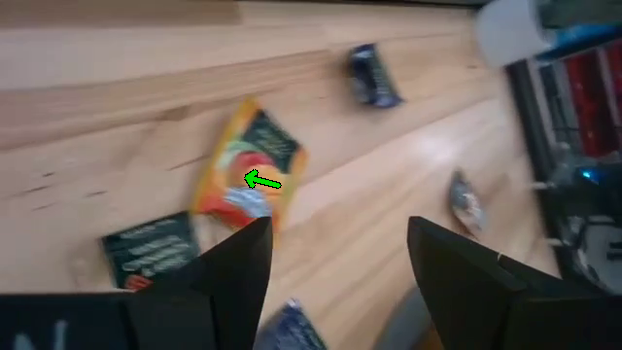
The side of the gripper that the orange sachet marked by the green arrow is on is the left.
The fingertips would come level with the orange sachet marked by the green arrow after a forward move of 8.0 centimeters.
